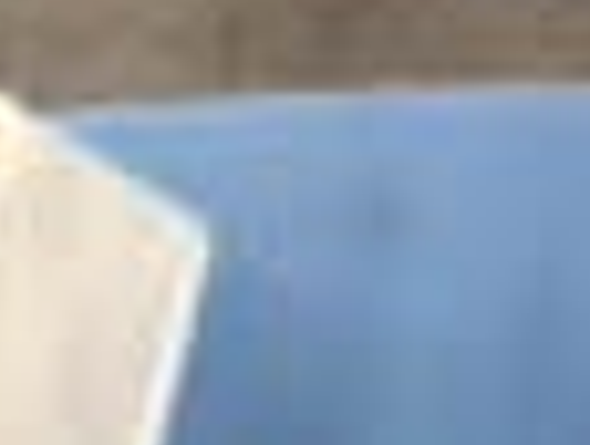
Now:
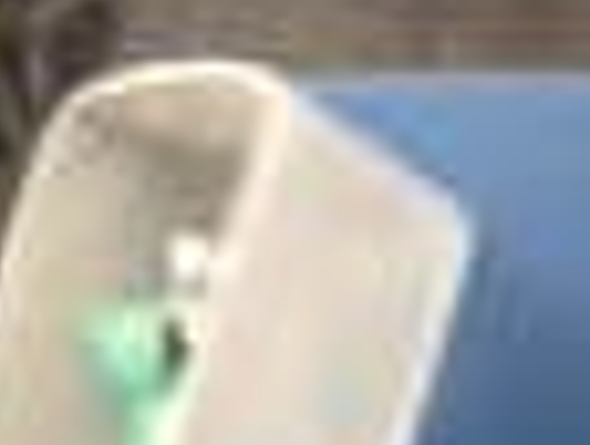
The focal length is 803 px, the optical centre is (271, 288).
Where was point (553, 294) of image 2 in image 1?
[300, 303]
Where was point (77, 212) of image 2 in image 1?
out of view
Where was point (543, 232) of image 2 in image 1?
[291, 246]
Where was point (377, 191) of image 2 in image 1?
[121, 204]
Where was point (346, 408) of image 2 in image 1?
[99, 411]
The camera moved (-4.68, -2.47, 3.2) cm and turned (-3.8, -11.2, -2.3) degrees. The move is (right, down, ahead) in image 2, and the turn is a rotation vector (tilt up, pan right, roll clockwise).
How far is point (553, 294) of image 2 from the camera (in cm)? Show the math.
In image 1: (300, 303)
Lens distortion: too large to triangulate
Depth by eye ≈ 40.2 cm
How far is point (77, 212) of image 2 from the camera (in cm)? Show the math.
In image 1: out of view, so can't triangulate
Depth by eye ≈ 48.9 cm
